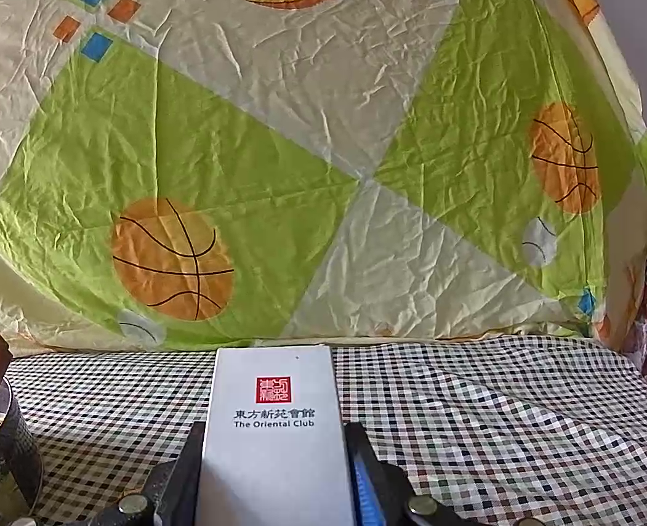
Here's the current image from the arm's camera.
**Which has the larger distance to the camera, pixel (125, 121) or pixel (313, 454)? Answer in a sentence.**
It's pixel (125, 121).

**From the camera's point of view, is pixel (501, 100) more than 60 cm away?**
No.

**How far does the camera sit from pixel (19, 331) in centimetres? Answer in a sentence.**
That's 44.1 cm.

